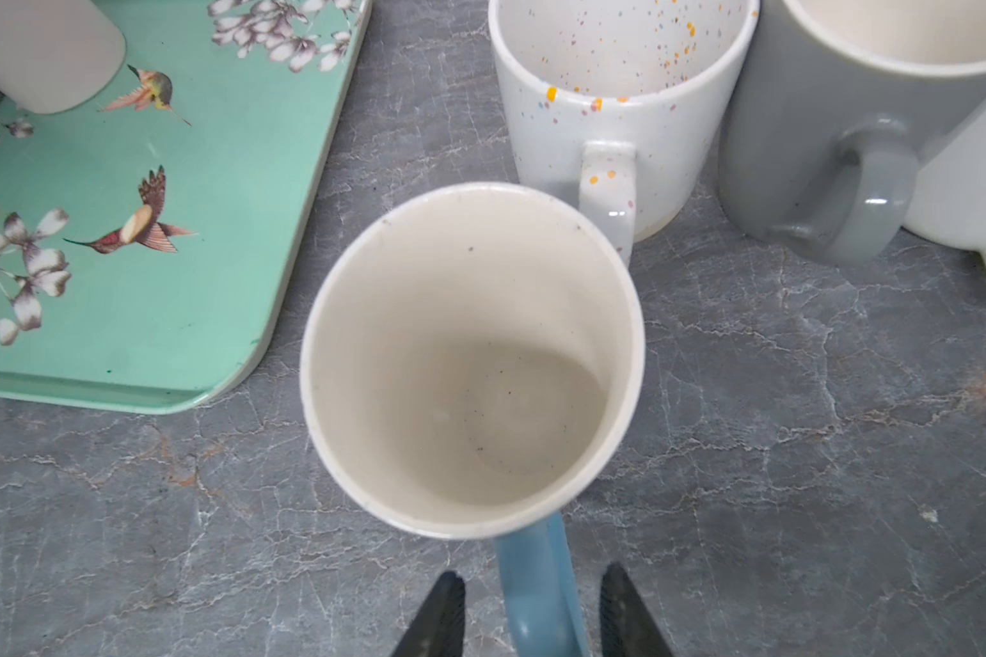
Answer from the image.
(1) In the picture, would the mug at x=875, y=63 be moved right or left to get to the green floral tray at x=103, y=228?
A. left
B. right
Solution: A
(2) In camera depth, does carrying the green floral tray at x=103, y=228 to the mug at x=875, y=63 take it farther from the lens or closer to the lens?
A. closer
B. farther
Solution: A
